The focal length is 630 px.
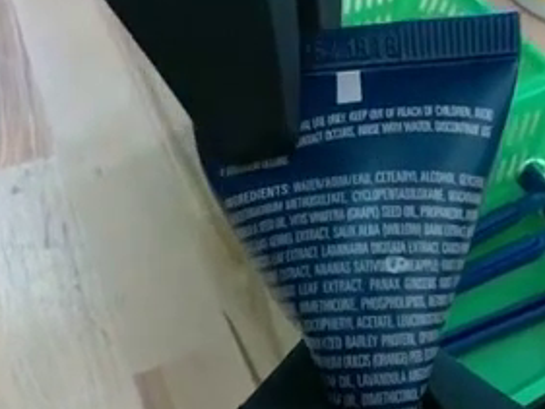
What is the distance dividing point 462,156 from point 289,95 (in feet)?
0.075

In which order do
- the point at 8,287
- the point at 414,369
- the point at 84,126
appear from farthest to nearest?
the point at 84,126, the point at 8,287, the point at 414,369

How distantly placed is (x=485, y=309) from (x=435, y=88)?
21.0 centimetres

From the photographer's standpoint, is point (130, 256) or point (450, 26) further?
point (130, 256)

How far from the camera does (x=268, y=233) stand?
0.081 metres

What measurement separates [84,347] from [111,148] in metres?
0.110

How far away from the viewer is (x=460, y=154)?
7.8cm

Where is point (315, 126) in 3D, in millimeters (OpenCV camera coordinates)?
(5, -10, 81)

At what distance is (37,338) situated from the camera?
0.863ft

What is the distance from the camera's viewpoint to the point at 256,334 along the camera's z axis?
0.870ft

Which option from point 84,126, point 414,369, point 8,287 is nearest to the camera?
point 414,369

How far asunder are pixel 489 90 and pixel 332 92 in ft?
0.065

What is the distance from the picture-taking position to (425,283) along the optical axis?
2.98 inches

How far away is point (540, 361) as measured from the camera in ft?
0.832

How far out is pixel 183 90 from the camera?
3.35 inches

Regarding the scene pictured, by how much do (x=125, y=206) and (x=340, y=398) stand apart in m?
0.243

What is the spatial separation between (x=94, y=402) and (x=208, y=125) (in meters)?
0.193

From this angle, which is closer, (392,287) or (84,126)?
(392,287)

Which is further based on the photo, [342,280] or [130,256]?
[130,256]

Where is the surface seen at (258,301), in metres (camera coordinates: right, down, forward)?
(-0.006, 0.042, 0.275)

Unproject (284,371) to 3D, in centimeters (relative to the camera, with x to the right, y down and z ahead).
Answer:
(0.2, 2.3, 8.7)

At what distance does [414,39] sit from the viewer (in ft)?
0.267

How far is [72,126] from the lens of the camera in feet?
1.103
